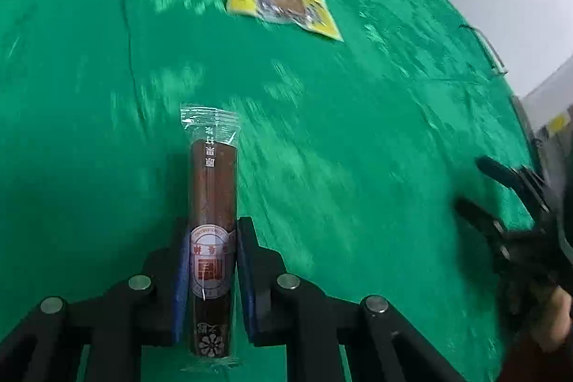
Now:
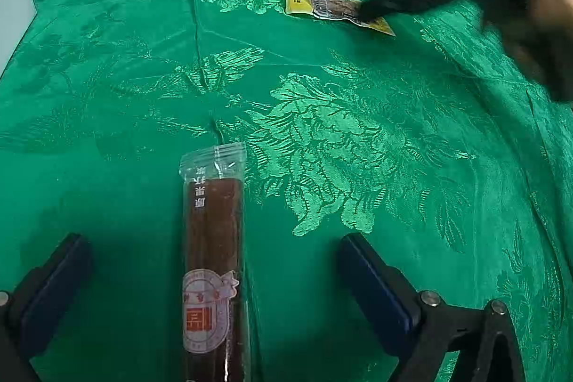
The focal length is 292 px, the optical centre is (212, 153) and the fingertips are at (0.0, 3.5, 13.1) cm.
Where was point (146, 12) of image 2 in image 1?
[71, 12]
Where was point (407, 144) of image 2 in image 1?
[344, 176]
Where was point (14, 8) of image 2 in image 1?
out of view
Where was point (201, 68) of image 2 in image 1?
[138, 98]
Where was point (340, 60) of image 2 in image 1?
[284, 78]
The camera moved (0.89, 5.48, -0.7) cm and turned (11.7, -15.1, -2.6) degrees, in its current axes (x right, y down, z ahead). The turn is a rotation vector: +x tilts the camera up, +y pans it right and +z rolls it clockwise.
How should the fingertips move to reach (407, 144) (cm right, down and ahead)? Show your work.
In image 1: (344, 176)
Lens distortion: significant, but it mostly cancels in the depth
Corrected for the turn = (344, 176) rotated by (-11.7, 15.1, 2.6) degrees = (459, 258)
Parallax in y = 258 - 144 = 114 px
Pixels from centre = 258 - 153 = 105 px
Depth = (focal length * move down - pixels from centre * move ahead) / parallax = (292 * 5.48 - 105 * (-0.7)) / 114 = (1600.16 - (-73.5)) / 114 = 1673.66 / 114 = 14.7 cm
Right of the camera: about 11.7 cm
Down from the camera: about -0.5 cm
Offset = (right, down, depth) - fingertips = (11.7, -0.5, 14.7) - (0.0, 3.5, 13.1) = (11.7, -4.0, 1.6) cm
Is that point where the fingertips would close? no
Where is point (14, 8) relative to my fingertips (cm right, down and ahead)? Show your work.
In image 1: out of view, so can't triangulate
Estimated depth: about 20.0 cm
Right of the camera: about -18.5 cm
Down from the camera: about -13.5 cm
Offset = (right, down, depth) - fingertips = (-18.5, -13.5, 20.0) - (0.0, 3.5, 13.1) = (-18.5, -17.0, 6.9) cm
Is that point where the fingertips would close? no
